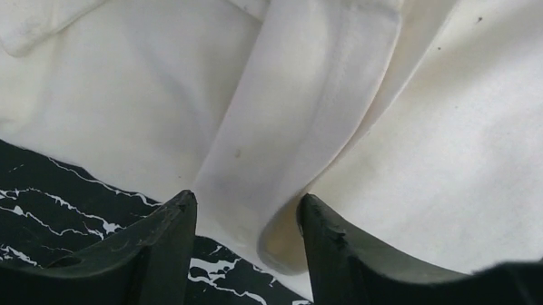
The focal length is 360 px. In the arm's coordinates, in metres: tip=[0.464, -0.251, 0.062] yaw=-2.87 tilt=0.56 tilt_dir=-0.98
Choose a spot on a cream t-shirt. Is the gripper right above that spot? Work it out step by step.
Cream t-shirt: pixel (298, 134)
Where the gripper would land: (253, 193)
Offset right in the image ≈ 0.018 m
Offset up in the image ≈ 0.029 m
Image right, in the arm's axes = (cos(yaw), sin(yaw)) = (cos(-2.87), sin(-2.87)) = (-0.963, -0.268)
Image up, in the arm's axes = (-sin(yaw), cos(yaw)) = (0.268, -0.963)
Move = offset right · image right + offset up · image up = 0.018 · (-0.963, -0.268) + 0.029 · (0.268, -0.963) = (-0.010, -0.033) m
New position = tip + move = (0.464, -0.251) + (-0.010, -0.033) = (0.454, -0.284) m
Distance to move = √((-0.010)² + (-0.033)²) = 0.034 m
Lined up (within 0.02 m)? 0.034 ≥ 0.02, so no
